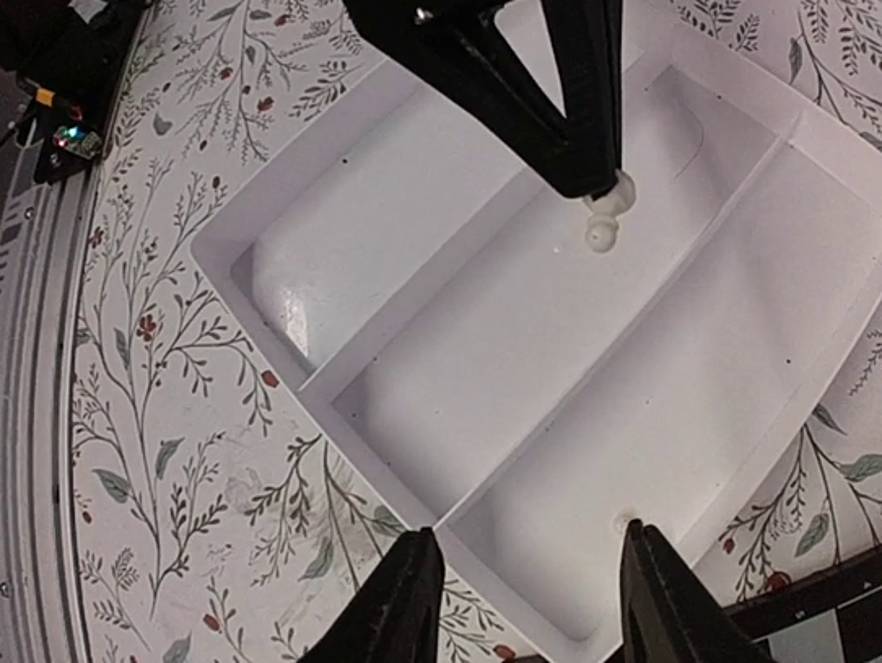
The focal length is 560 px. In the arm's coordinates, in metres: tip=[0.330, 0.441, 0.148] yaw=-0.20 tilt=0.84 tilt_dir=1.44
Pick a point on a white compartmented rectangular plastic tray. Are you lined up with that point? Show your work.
White compartmented rectangular plastic tray: pixel (529, 390)
Spot straight below the gripper: (552, 517)
Gap right in the picture ≈ -0.008 m
Gap up in the picture ≈ 0.055 m
Picture right, in the arm's axes = (cos(yaw), sin(yaw)) = (cos(-0.20), sin(-0.20)) = (0.980, -0.199)
Picture up, in the arm's axes = (-sin(yaw), cos(yaw)) = (0.199, 0.980)
Move = gap right · picture right + gap up · picture up = -0.008 · (0.980, -0.199) + 0.055 · (0.199, 0.980) = (0.003, 0.055) m
Target = tip + move = (0.330, 0.441) + (0.003, 0.055) = (0.333, 0.496) m
Length of the move = √(0.003² + 0.055²) = 0.055 m
Lined up (within 0.02 m)? 0.055 ≥ 0.02, so no
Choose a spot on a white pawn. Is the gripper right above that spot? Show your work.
White pawn: pixel (620, 197)
Spot straight below the gripper: (552, 517)
Gap right in the picture ≈ 0.026 m
Gap up in the picture ≈ 0.087 m
Picture right, in the arm's axes = (cos(yaw), sin(yaw)) = (cos(-0.20), sin(-0.20)) = (0.980, -0.199)
Picture up, in the arm's axes = (-sin(yaw), cos(yaw)) = (0.199, 0.980)
Move = gap right · picture right + gap up · picture up = 0.026 · (0.980, -0.199) + 0.087 · (0.199, 0.980) = (0.043, 0.080) m
Target = tip + move = (0.330, 0.441) + (0.043, 0.080) = (0.373, 0.521) m
Length of the move = √(0.043² + 0.080²) = 0.091 m
Lined up (within 0.02 m)? 0.091 ≥ 0.02, so no
